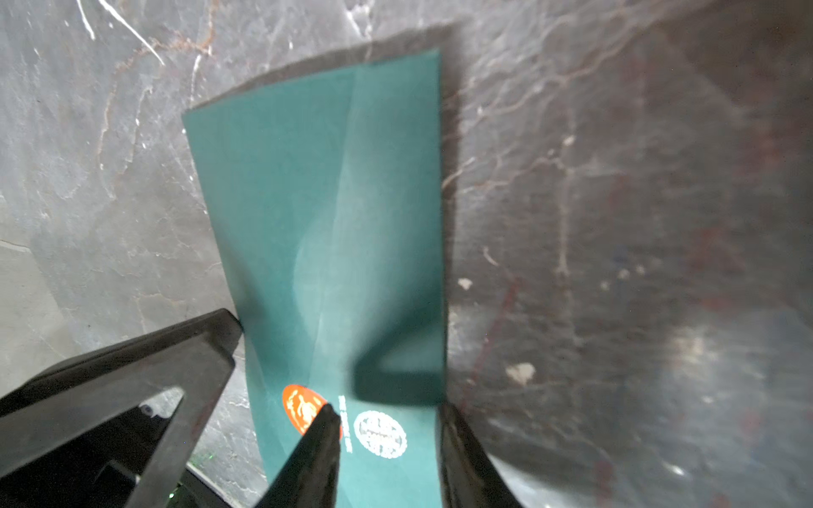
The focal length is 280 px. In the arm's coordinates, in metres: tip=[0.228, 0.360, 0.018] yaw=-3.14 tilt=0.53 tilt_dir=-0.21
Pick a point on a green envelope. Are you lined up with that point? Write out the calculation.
Green envelope: pixel (317, 152)
Spot straight below the gripper: (400, 406)
Error right in the picture ≈ -0.029 m
Error up in the picture ≈ 0.077 m
Picture right, in the arm's axes = (cos(yaw), sin(yaw)) = (cos(-3.14), sin(-3.14)) = (-1.000, -0.002)
Picture up, in the arm's axes = (-sin(yaw), cos(yaw)) = (0.002, -1.000)
Move = error right × picture right + error up × picture up = -0.029 × (-1.000, -0.002) + 0.077 × (0.002, -1.000) = (0.029, -0.077) m
Target = tip + move = (0.228, 0.360) + (0.029, -0.077) = (0.257, 0.283) m
Distance to move = √(0.029² + (-0.077)²) = 0.082 m
Lined up (within 0.02 m)? 0.082 ≥ 0.02, so no
